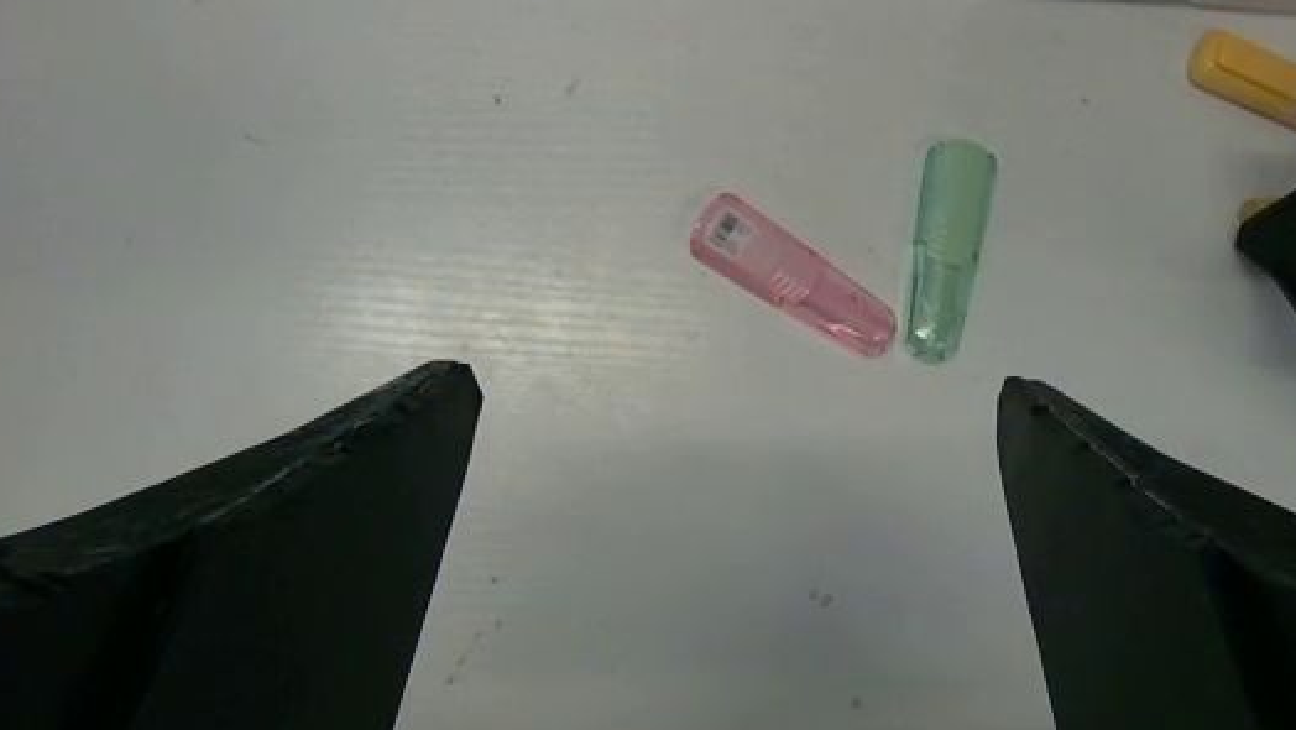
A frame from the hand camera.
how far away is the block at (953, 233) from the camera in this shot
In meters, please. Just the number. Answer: 0.369
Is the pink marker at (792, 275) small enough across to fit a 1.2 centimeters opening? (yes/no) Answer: No.
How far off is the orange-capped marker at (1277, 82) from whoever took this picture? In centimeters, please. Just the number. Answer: 38.9
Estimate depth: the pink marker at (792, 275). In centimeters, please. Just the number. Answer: 35.8
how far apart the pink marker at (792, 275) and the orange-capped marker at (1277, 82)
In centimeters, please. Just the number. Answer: 21.4
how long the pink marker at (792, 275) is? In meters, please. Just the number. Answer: 0.085
